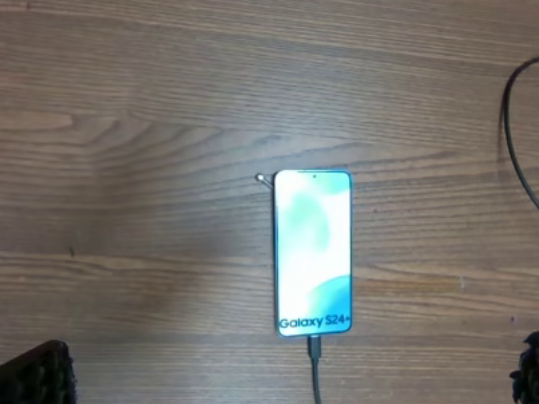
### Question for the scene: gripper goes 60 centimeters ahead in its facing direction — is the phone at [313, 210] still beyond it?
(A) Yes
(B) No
(B)

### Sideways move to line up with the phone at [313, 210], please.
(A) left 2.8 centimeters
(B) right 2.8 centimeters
(B)

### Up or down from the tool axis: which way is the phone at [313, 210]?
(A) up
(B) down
(B)

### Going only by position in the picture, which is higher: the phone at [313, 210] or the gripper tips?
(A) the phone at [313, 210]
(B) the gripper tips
(A)

